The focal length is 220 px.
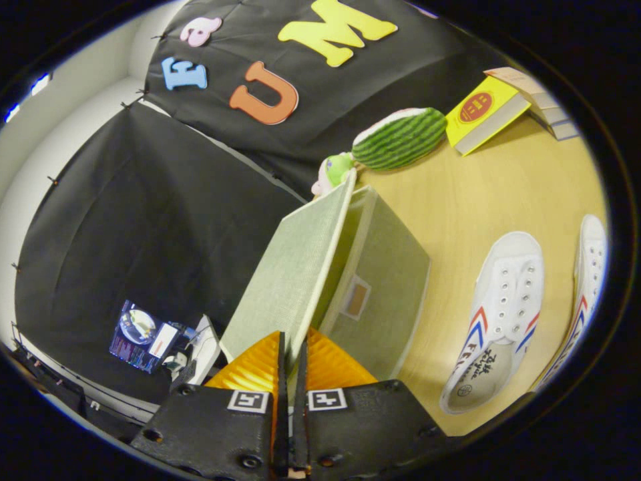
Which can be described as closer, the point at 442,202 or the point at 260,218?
the point at 442,202

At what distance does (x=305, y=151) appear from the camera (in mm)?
923

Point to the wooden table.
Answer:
[472,194]

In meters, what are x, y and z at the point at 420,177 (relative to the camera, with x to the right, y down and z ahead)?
(0.243, -0.173, 0.469)

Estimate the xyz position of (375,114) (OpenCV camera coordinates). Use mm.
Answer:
(210, -506, 635)

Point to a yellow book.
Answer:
(485, 114)

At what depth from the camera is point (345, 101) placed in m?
0.634

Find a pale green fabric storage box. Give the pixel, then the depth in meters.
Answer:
(385, 294), 0.216 meters

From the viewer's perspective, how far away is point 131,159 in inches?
34.23

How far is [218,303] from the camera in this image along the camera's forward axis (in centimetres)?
108.6

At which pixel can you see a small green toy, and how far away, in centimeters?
(333, 172), 63.6 centimeters

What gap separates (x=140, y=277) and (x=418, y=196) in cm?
132.2

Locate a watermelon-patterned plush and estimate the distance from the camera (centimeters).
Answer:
[400,137], 43.4 centimeters

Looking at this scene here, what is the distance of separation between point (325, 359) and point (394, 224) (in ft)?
0.642

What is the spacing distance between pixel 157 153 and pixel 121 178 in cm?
28.4

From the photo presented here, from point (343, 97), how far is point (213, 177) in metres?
0.823

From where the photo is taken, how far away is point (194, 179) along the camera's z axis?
1022 millimetres

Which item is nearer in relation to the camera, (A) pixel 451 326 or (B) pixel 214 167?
(A) pixel 451 326

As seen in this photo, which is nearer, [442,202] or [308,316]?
[308,316]

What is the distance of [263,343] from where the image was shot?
4.55 inches

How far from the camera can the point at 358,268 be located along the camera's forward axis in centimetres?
19.3

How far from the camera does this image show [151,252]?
36.61 inches
